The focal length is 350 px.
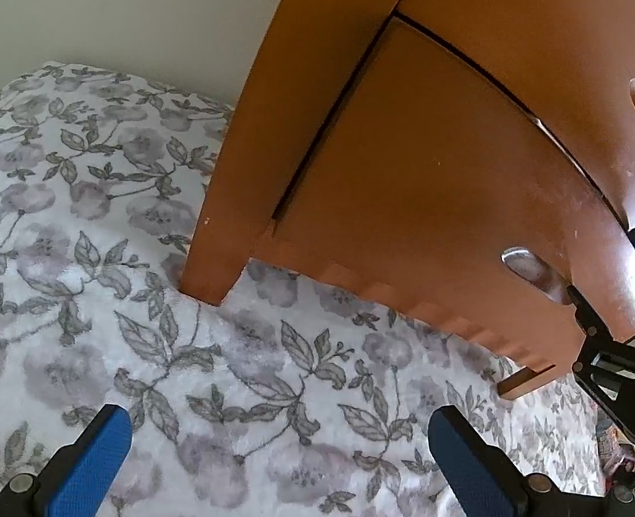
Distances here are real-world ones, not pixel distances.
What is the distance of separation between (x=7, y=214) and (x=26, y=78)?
334mm

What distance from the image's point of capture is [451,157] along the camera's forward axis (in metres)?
0.174

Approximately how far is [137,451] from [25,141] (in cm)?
39.4

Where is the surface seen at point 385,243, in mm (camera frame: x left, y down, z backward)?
(-44, -11, -227)

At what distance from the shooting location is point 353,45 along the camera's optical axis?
149 mm

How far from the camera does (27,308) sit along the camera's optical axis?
0.220 m

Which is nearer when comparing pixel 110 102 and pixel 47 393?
pixel 47 393

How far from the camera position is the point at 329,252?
0.241 metres

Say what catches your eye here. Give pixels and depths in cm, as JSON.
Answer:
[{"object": "big floral blanket", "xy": [62, 280], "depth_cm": 25.0}, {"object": "wooden cabinet", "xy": [451, 154], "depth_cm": 17.3}]

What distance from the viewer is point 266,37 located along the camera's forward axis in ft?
0.481

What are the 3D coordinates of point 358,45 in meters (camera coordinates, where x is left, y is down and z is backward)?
(-0.022, -0.104, -0.148)

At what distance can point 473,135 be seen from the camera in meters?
0.163

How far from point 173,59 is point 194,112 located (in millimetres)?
119

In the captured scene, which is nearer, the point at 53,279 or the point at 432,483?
the point at 53,279

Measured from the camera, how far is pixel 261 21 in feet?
1.448

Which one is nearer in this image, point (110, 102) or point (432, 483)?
point (432, 483)

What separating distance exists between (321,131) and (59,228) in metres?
0.269

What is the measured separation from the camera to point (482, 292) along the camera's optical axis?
253 millimetres
